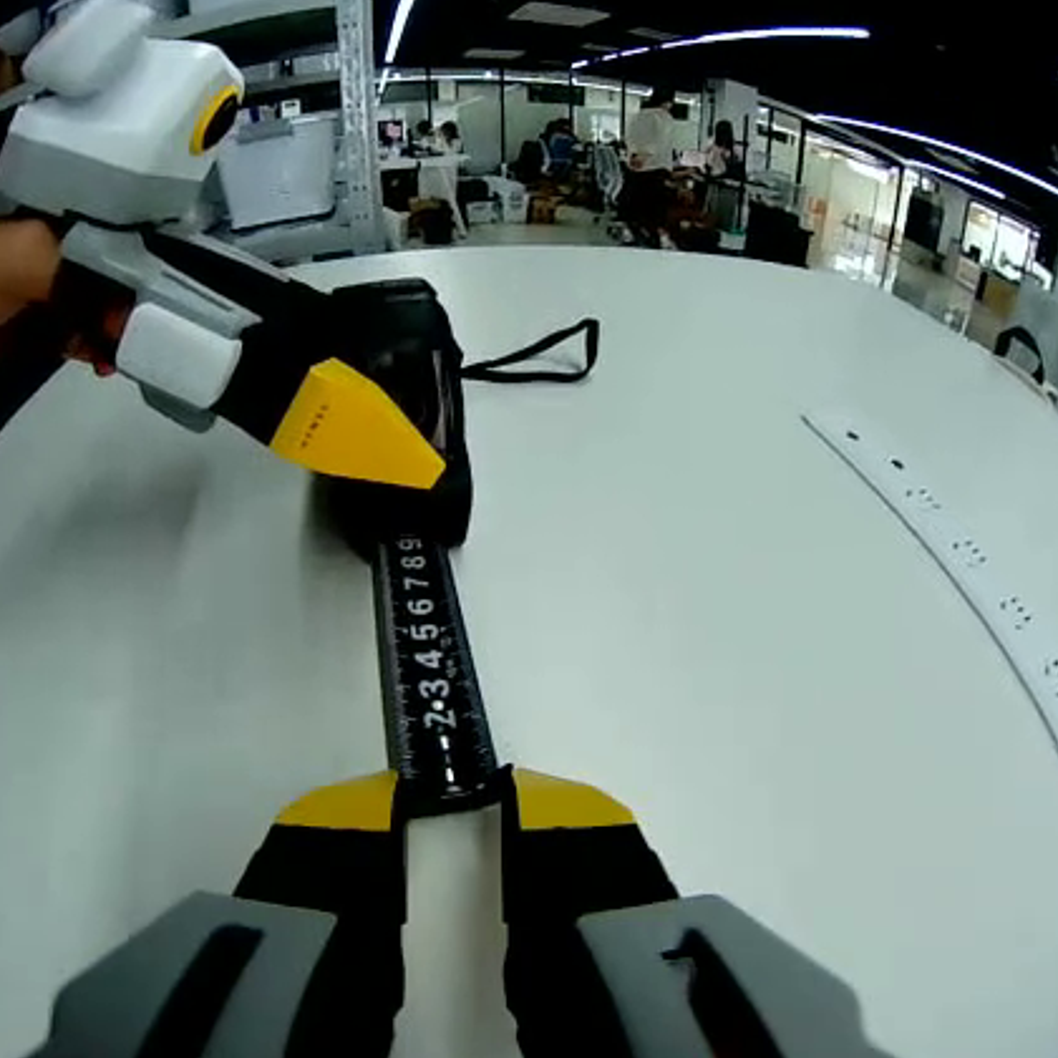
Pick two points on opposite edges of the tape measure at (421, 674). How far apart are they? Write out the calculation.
Physical size ≈ 2.4 cm
Endpoints: (383, 682), (472, 665)
Size in pixels = √((472 - 383)² + (682 - 665)²) = 91 px
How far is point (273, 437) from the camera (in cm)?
14.3
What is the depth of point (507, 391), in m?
0.288
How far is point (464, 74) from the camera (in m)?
4.267
